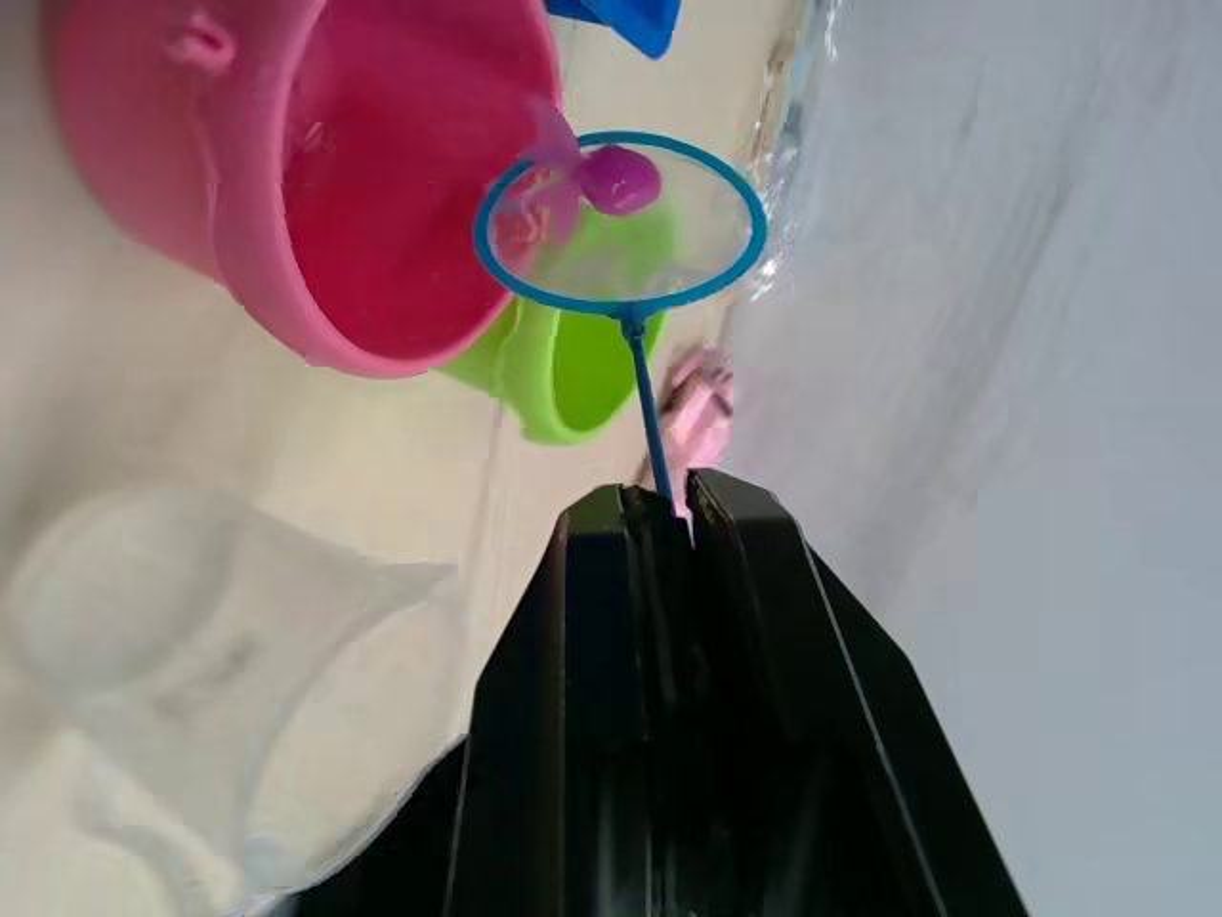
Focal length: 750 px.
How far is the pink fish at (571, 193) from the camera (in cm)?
22.5
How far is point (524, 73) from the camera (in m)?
0.224
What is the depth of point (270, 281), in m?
0.165
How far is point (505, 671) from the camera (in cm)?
6.4
